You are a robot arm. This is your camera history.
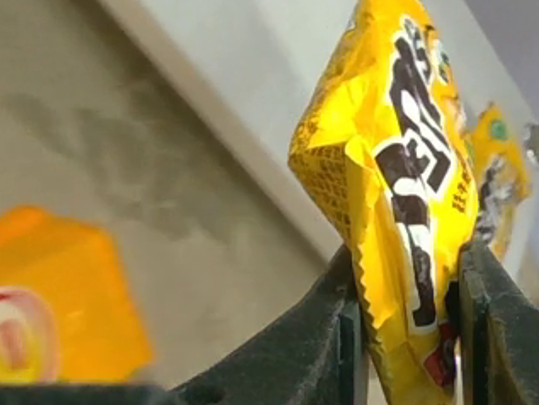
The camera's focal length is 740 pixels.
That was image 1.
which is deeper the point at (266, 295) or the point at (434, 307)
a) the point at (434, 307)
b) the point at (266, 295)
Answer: b) the point at (266, 295)
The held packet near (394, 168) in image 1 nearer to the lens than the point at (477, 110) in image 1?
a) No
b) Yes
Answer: b) Yes
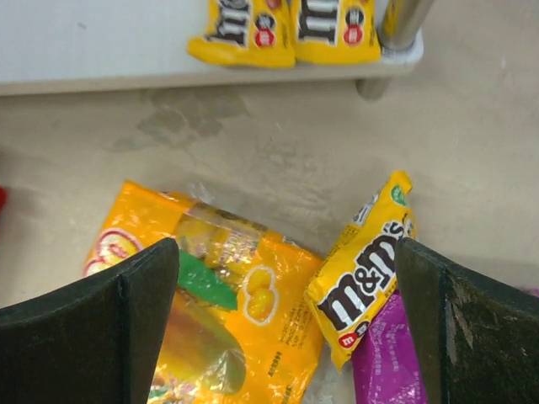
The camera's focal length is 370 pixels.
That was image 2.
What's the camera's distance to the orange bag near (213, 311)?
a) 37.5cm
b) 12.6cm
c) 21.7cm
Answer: c) 21.7cm
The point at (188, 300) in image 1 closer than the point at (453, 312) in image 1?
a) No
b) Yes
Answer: a) No
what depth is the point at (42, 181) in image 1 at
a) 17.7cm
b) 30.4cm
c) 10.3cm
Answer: b) 30.4cm
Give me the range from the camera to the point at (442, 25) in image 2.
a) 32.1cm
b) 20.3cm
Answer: a) 32.1cm
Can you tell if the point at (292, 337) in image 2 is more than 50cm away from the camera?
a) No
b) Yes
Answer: a) No
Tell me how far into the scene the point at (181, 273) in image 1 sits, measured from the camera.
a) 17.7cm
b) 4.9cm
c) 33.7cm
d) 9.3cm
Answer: c) 33.7cm
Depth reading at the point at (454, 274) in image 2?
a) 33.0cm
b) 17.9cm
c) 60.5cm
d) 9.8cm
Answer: d) 9.8cm
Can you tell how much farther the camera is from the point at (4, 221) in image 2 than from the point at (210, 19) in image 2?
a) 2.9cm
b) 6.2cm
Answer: b) 6.2cm
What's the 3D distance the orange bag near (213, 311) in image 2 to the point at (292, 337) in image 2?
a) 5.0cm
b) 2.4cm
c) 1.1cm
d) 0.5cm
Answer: a) 5.0cm
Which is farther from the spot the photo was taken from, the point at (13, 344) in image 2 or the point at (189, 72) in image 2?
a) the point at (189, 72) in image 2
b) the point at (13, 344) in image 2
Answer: a) the point at (189, 72) in image 2
